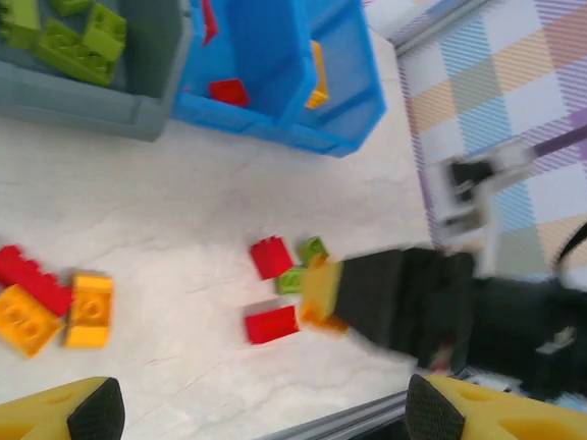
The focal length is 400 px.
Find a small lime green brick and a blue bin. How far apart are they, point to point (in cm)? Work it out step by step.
Small lime green brick: pixel (313, 246), depth ≈ 52.0 cm
Blue bin: pixel (261, 46), depth ≈ 48.3 cm
Offset across the image ≈ 25.3 cm
Depth offset = 52.0 − 48.3 = 3.7 cm
Distance = √(offset across the image² + depth offset²) = √(25.3² + 3.7²) = 25.6 cm
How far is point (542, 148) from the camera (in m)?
0.719
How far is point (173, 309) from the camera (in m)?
0.394
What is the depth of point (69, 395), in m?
0.078
